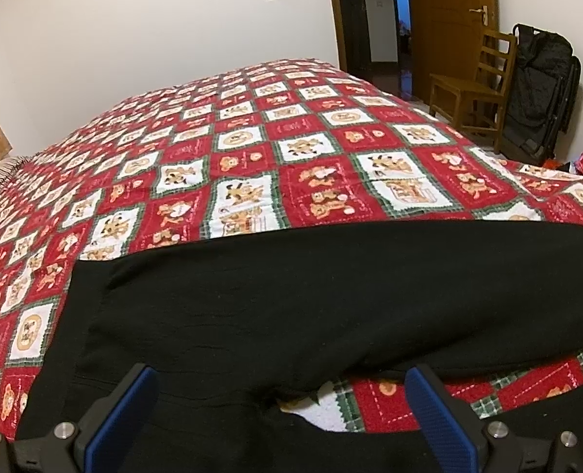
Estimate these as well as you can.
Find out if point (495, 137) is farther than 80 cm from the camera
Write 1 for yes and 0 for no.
1

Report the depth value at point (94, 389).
Its depth is about 18.1 cm.

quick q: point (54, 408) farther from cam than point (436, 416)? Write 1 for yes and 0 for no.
1

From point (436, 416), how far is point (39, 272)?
approx 49.7 cm

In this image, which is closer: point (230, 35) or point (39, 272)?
The closer one is point (39, 272).

